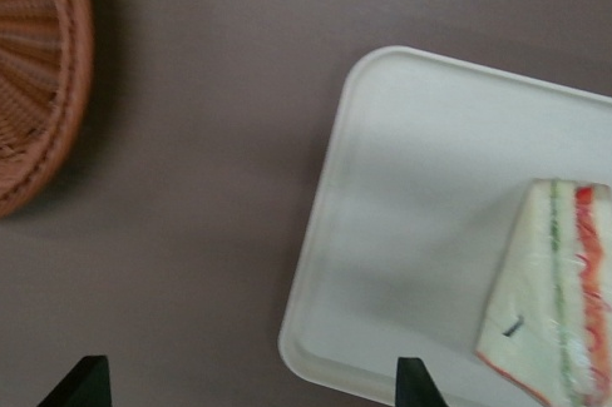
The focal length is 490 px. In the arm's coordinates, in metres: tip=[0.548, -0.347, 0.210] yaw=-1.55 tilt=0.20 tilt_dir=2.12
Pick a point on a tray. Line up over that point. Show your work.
Tray: at (415, 213)
Spot straight below the gripper: (323, 205)
Error right in the image ≈ 0.067 m
Error up in the image ≈ -0.003 m
Image right, in the arm's axes = (cos(yaw), sin(yaw)) = (cos(-1.55), sin(-1.55)) = (0.021, -1.000)
Image up, in the arm's axes = (-sin(yaw), cos(yaw)) = (1.000, 0.021)
Move = error right × image right + error up × image up = 0.067 × (0.021, -1.000) + (-0.003) × (1.000, 0.021) = (-0.002, -0.067) m
New position = tip + move = (0.548, -0.347) + (-0.002, -0.067) = (0.546, -0.414) m
Distance to move = √((-0.002)² + (-0.067)²) = 0.067 m
Lined up already (within 0.02 m)? 0.067 ≥ 0.02, so no
